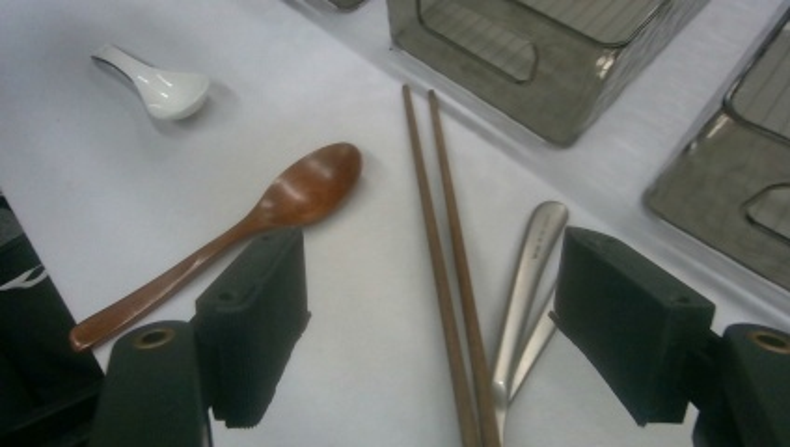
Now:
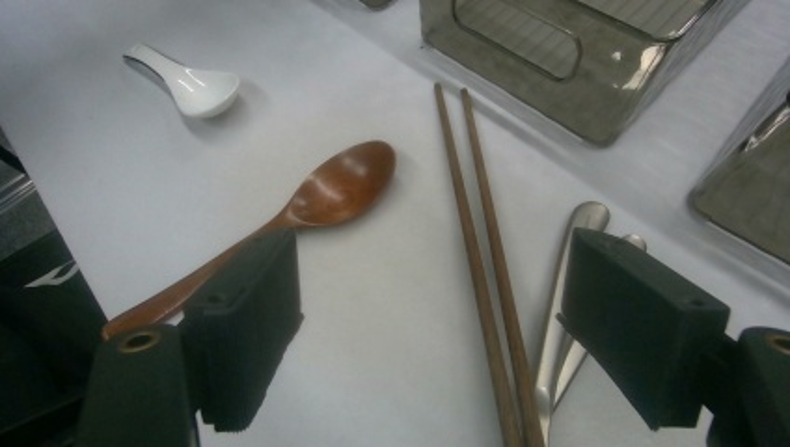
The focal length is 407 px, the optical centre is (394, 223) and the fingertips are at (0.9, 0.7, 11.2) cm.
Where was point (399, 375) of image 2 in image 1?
[364, 371]
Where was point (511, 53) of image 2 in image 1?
[475, 56]
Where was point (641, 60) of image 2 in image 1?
[593, 65]
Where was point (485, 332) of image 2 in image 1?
[445, 329]
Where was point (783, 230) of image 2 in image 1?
[728, 227]
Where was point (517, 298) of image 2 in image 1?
[477, 295]
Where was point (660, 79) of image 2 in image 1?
[615, 82]
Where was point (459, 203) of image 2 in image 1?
[423, 204]
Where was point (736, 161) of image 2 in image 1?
[684, 162]
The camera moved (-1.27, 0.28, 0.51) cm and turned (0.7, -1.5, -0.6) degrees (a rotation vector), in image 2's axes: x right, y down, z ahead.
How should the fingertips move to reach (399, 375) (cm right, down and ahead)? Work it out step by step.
In image 1: (364, 371)
Lens distortion: small
Without the rotation = (364, 371) rotated by (-0.7, 1.5, 0.6) degrees = (373, 376)
Disparity in x = 373 - 399 = -26 px
Pixels from centre = 373 - 394 = -21 px
Depth = (focal length × move right - pixels from centre × move ahead) / disparity = (407 × (-1.27) - (-21) × 0.51) / (-26) = (-516.89 - (-10.71)) / (-26) = -506.18 / (-26) = 19.5 cm
Right of the camera = (x - centre x) × depth / focal length = (399 - 394) × 19.5 / 407 = 0.2 cm
Down from the camera = (y - centre y) × depth / focal length = (375 - 223) × 19.5 / 407 = 7.3 cm
Offset = (right, down, depth) - fingertips = (0.2, 7.3, 19.5) - (0.9, 0.7, 11.2) = (-0.7, 6.6, 8.3) cm
Between the fingers? no
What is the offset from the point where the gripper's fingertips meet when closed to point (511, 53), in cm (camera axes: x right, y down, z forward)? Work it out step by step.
In image 1: (475, 56)
Lens distortion: small
Without the rotation = (475, 56) rotated by (-0.7, 1.5, 0.6) degrees = (487, 62)
Disparity in x = 487 - 511 = -24 px
Pixels from centre = 487 - 394 = 93 px
Depth = (focal length × move right - pixels from centre × move ahead) / disparity = (407 × (-1.27) - 93 × 0.51) / (-24) = (-516.89 - 47.43) / (-24) = -564.32 / (-24) = 23.5 cm
Right of the camera = (x - centre x) × depth / focal length = (511 - 394) × 23.5 / 407 = 6.8 cm
Down from the camera = (y - centre y) × depth / focal length = (53 - 223) × 23.5 / 407 = -9.8 cm
Offset = (right, down, depth) - fingertips = (6.8, -9.8, 23.5) - (0.9, 0.7, 11.2) = (5.9, -10.5, 12.3) cm
Between the fingers? no
